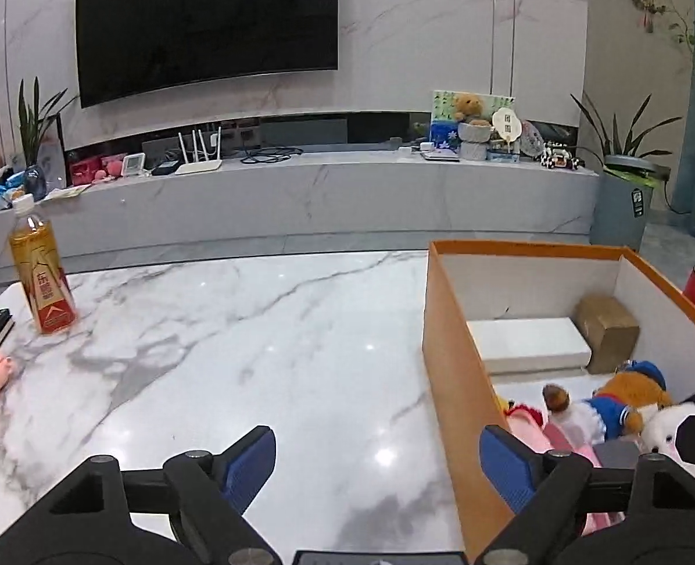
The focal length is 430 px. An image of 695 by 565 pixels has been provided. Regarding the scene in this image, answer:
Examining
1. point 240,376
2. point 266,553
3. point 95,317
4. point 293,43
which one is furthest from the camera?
point 293,43

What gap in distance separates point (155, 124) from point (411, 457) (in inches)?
76.57

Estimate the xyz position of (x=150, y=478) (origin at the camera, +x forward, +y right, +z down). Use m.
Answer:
(0.084, -0.046, 0.043)

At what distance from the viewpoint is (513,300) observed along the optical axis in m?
0.432

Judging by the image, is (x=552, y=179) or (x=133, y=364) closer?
(x=133, y=364)

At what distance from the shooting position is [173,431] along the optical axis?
1.155 ft

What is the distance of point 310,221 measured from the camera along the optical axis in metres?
1.812

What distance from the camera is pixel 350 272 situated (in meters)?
0.625

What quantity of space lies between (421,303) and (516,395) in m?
0.197

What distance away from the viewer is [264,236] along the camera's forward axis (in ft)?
5.993

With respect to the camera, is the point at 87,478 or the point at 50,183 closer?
the point at 87,478

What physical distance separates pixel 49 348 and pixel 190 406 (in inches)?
10.61

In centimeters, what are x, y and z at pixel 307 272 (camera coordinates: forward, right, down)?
(62.3, -5.8, -1.4)

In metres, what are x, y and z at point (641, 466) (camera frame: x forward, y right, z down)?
(0.072, 0.065, 0.039)

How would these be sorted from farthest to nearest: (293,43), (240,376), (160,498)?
(293,43) → (240,376) → (160,498)

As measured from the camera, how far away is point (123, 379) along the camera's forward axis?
0.417 m

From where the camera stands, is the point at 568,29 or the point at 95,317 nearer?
the point at 95,317

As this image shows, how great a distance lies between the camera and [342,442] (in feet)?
1.117

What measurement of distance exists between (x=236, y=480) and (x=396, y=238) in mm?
1807

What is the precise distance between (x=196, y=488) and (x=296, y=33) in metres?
1.850

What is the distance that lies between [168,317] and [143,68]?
157.6 centimetres

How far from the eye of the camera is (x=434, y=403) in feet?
1.222

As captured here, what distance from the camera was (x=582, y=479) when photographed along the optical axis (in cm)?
7.6
